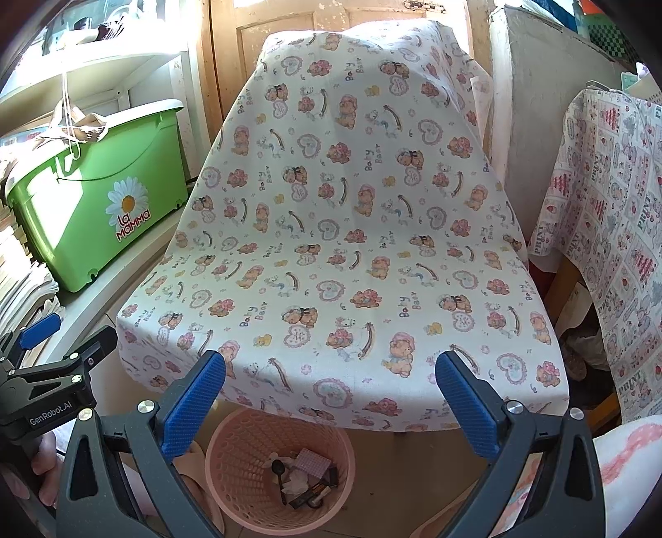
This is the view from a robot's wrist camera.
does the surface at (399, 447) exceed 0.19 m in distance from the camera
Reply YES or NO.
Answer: YES
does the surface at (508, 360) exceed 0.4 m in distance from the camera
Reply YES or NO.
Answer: NO
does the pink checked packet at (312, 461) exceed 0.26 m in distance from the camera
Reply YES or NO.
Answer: YES
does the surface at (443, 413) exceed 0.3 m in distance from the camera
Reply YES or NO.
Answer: NO
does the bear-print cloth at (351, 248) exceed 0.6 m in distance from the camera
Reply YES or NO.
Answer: NO
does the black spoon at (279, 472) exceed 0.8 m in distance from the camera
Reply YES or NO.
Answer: NO
